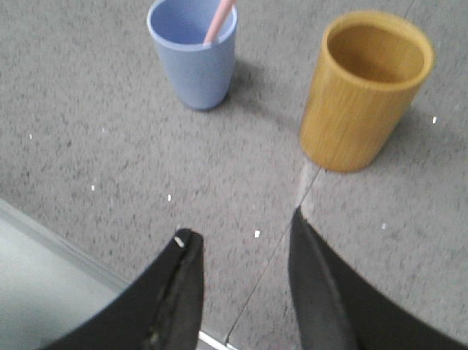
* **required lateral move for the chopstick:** Left
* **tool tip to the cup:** 24.6 cm
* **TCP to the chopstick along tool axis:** 19.5 cm
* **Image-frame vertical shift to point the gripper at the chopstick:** Up
